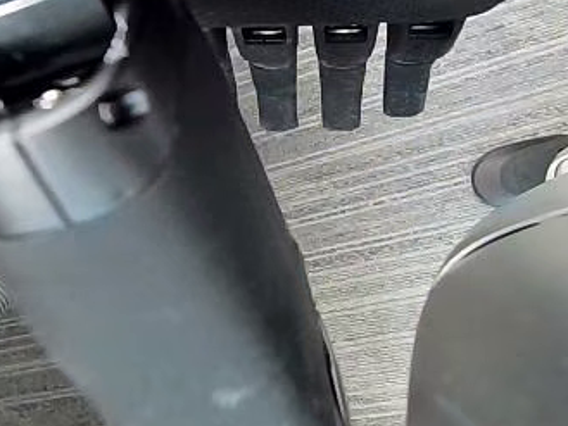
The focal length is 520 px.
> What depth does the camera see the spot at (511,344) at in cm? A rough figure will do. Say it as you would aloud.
nine centimetres
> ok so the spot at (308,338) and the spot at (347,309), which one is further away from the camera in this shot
the spot at (347,309)
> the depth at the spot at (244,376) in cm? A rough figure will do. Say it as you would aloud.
eight centimetres
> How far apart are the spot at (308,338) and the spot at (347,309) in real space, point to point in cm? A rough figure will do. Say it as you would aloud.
fifty-three centimetres
